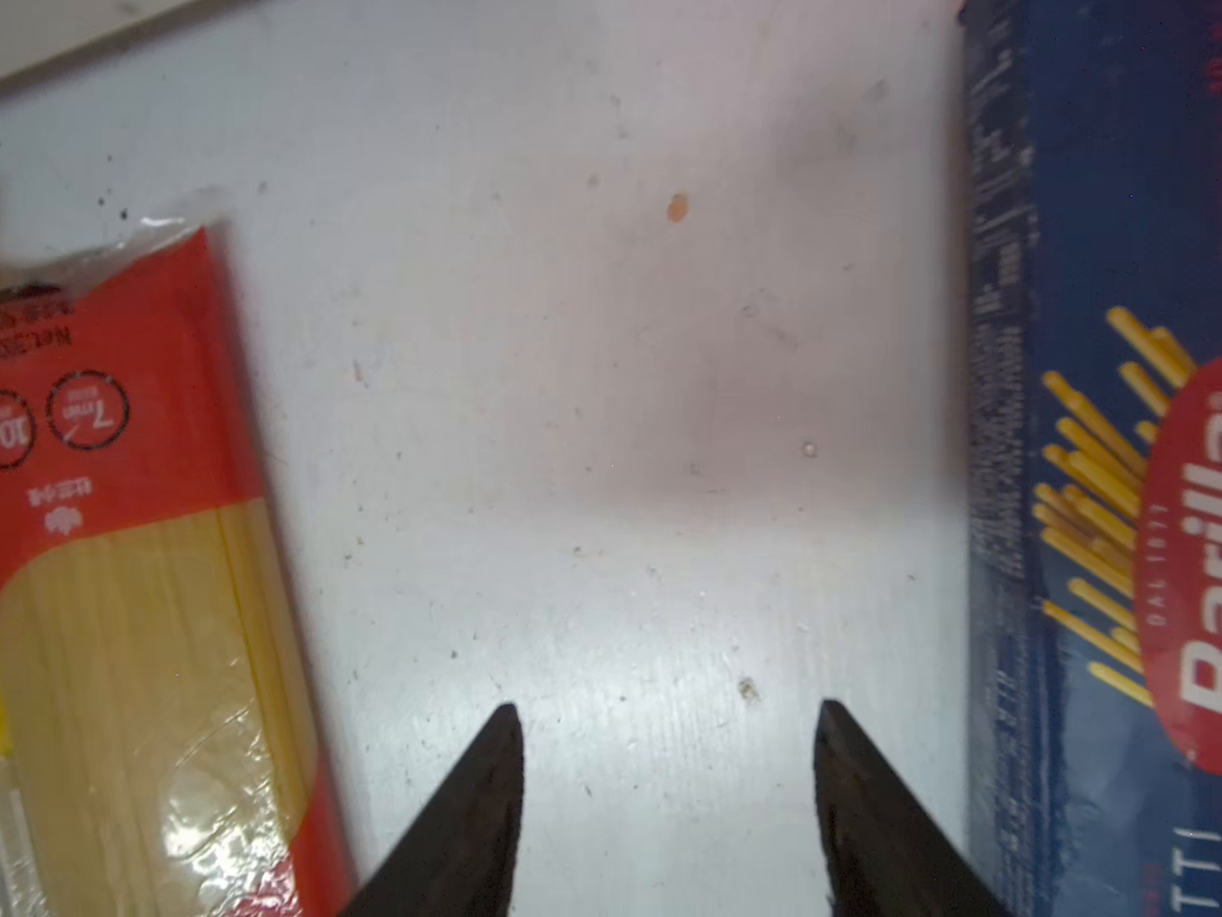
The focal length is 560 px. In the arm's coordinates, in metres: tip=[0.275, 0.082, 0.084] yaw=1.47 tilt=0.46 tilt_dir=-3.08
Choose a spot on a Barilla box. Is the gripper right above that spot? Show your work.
Barilla box: pixel (1161, 41)
Spot straight below the gripper: (689, 594)
Gap right in the picture ~ 0.102 m
Gap up in the picture ~ 0.125 m
Picture right, in the arm's axes = (cos(yaw), sin(yaw)) = (cos(1.47), sin(1.47)) = (0.101, 0.995)
Picture up, in the arm's axes = (-sin(yaw), cos(yaw)) = (-0.995, 0.101)
Move = gap right * picture right + gap up * picture up = 0.102 * (0.101, 0.995) + 0.125 * (-0.995, 0.101) = (-0.114, 0.114) m
New position = tip + move = (0.275, 0.082) + (-0.114, 0.114) = (0.161, 0.196) m
Length of the move = sqrt((-0.114)**2 + 0.114**2) = 0.161 m
Lined up (within 0.02 m)? 0.161 >= 0.02, so no
